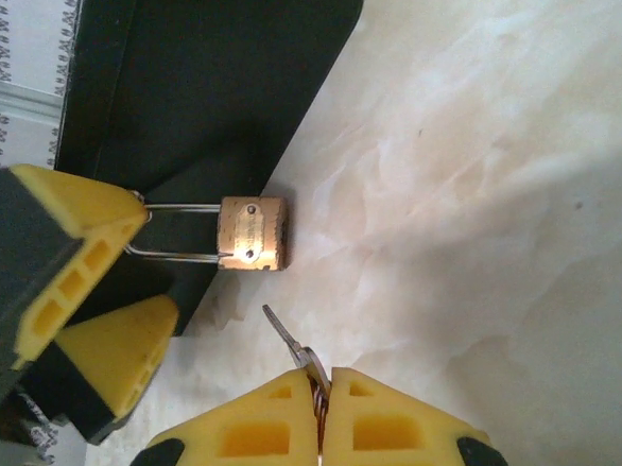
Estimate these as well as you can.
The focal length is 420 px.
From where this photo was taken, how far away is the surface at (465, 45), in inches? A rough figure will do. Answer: 4
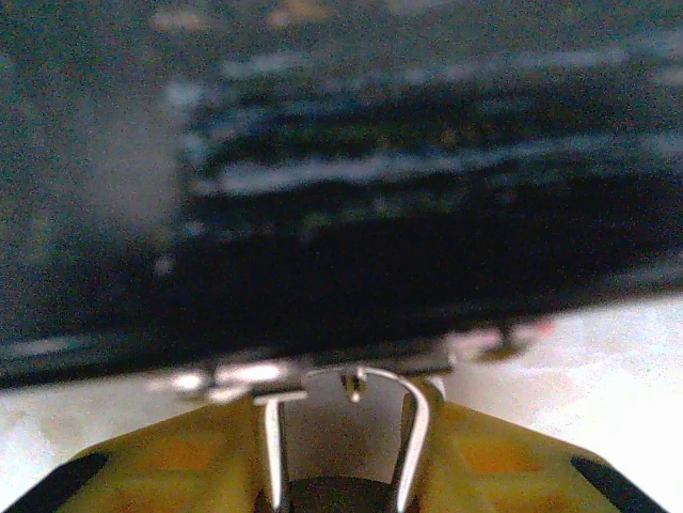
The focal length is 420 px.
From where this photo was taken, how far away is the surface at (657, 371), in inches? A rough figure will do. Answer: 4
